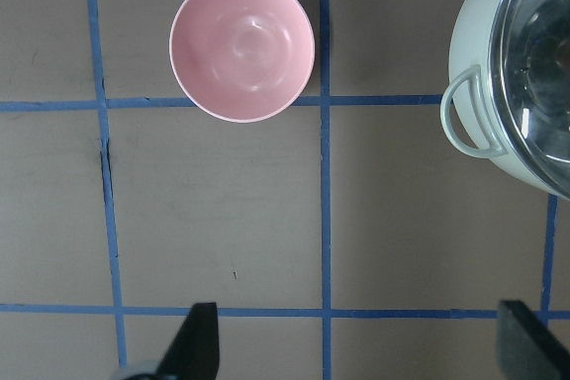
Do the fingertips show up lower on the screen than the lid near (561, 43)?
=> Yes.
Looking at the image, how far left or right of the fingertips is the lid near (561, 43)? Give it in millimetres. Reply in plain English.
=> The lateral offset of the lid near (561, 43) from the gripper fingertips is 206mm right.
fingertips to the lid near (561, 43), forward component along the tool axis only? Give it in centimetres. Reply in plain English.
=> Counting only the direction the gripper points, the lid near (561, 43) is ahead of the jaw tips by 26.6cm.
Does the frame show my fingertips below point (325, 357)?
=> No.
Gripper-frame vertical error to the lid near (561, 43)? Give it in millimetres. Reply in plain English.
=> The up/down offset of the lid near (561, 43) from the tool axis, in the end effector's frame, is 125mm up.
